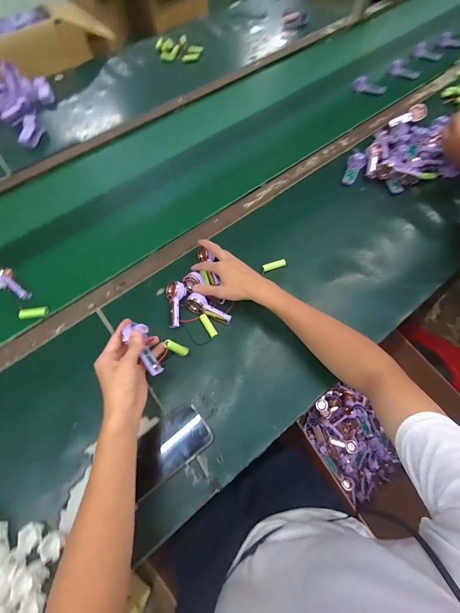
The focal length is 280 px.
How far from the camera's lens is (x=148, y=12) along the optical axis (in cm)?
196.9

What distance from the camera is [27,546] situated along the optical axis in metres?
0.393

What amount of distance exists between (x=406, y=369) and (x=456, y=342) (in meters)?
0.180

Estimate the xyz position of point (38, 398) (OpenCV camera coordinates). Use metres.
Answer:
(-0.338, 0.163, 0.486)

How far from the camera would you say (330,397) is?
0.995 metres

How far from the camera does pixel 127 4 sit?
182.2cm

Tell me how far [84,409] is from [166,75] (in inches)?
43.66

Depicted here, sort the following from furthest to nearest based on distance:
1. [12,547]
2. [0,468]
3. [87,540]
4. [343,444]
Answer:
[343,444] > [0,468] > [12,547] > [87,540]

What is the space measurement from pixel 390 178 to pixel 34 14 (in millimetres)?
1226

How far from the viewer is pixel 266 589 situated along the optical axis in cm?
32.4

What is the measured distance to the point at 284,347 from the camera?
0.537 metres

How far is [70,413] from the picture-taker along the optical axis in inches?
18.88

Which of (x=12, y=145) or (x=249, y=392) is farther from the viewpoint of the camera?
(x=12, y=145)

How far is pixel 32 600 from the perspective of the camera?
0.368m

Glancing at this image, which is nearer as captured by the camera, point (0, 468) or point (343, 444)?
point (0, 468)

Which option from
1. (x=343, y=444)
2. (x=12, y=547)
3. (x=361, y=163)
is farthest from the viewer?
(x=343, y=444)

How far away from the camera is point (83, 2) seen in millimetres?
1718

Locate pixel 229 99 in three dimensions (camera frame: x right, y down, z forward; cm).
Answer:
(-0.2, -68.1, 90.7)

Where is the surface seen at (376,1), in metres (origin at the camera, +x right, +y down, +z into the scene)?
(0.556, -1.155, 1.046)

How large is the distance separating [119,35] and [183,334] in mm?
2461

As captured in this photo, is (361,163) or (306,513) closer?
(306,513)

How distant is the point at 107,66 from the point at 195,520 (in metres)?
1.305

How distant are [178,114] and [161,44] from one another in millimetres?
329
